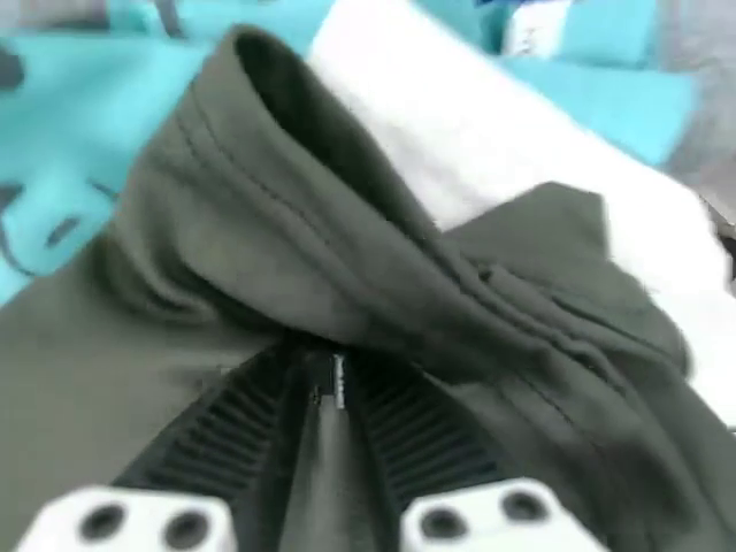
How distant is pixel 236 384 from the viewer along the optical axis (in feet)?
0.35

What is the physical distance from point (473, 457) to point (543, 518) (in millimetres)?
16

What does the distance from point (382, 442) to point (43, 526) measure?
5.2cm

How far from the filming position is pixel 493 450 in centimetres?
9.1

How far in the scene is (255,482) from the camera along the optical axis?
0.277ft

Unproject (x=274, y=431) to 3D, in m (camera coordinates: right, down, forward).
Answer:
(-0.016, 0.030, 0.096)

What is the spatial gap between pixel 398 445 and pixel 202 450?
0.03 meters

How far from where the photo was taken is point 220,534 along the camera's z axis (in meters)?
0.07

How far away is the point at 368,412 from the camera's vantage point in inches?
4.02

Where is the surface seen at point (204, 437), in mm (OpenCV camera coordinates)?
(-28, 30, 92)

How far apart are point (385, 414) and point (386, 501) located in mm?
20

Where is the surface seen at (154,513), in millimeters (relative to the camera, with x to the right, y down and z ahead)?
(-28, 34, 72)

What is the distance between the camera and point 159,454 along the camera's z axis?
0.09 m

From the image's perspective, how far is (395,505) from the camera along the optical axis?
8.1cm

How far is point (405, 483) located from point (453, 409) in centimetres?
2.1

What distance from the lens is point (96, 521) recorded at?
0.07 metres

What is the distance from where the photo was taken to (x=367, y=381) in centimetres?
11.3

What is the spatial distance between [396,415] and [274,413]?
2.3cm
